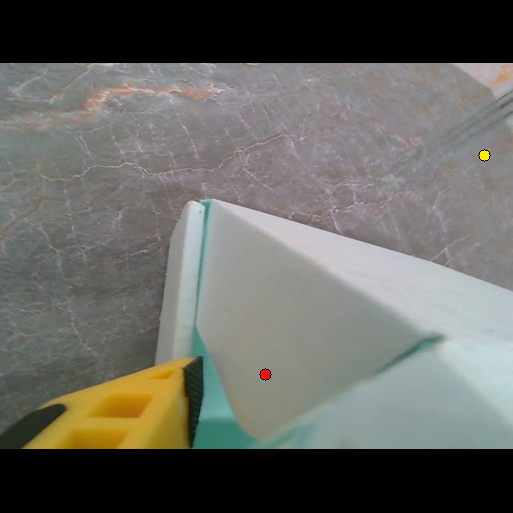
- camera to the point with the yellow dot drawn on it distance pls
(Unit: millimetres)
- 433 millimeters
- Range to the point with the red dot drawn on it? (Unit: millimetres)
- 84 millimeters
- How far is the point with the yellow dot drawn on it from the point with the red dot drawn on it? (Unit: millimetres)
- 504 millimeters
